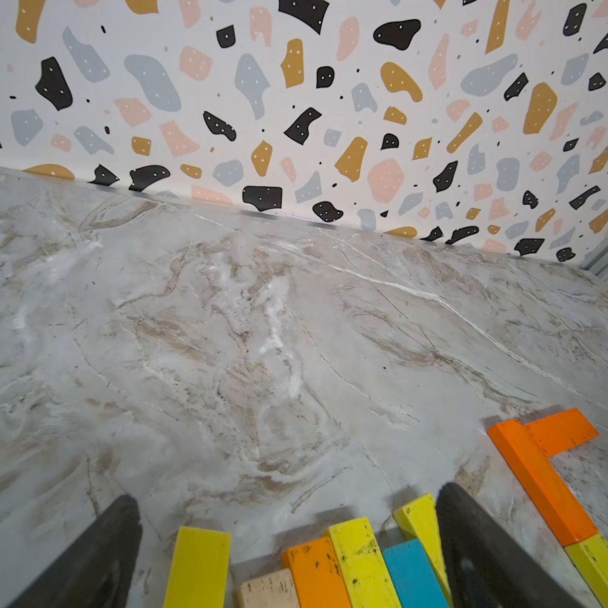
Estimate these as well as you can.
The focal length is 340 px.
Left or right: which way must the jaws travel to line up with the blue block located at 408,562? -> Right
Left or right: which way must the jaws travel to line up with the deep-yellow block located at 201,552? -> Left
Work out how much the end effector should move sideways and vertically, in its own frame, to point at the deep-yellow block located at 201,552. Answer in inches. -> 1.6 inches left; 4.0 inches down
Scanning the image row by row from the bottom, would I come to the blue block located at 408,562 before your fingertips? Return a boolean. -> True
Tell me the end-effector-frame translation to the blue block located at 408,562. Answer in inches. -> 3.2 inches right; 5.2 inches down; 2.4 inches forward
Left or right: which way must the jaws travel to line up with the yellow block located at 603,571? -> Right
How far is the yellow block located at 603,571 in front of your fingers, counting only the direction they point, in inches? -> 3.0 inches
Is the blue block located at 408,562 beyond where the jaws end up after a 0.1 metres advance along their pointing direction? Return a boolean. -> False
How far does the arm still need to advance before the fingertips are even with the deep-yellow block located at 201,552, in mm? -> 48 millimetres
